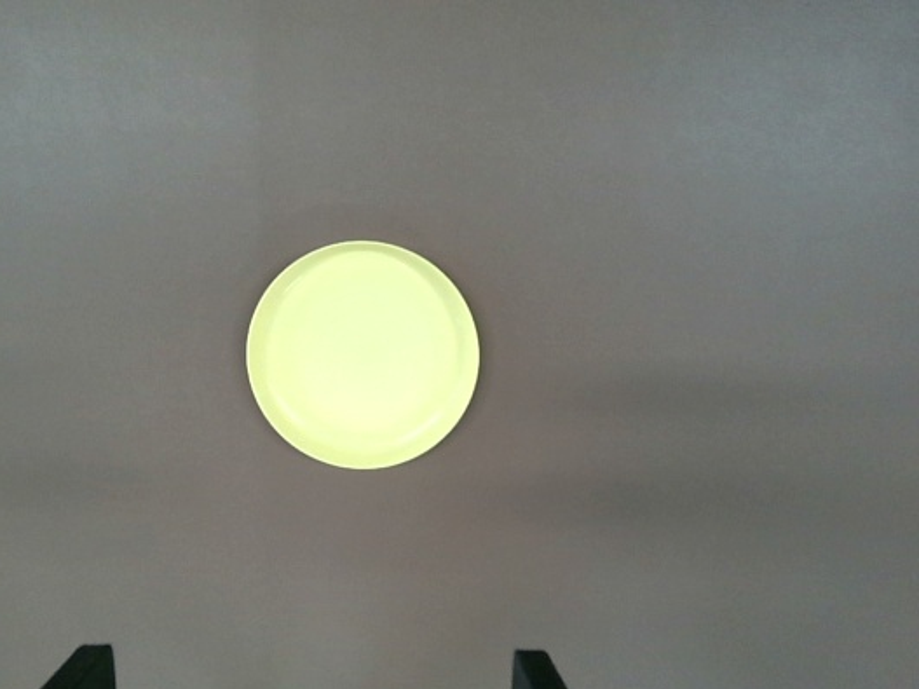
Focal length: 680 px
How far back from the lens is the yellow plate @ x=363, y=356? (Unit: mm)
That's 553 mm.
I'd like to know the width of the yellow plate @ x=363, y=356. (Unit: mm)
It's about 185 mm across.
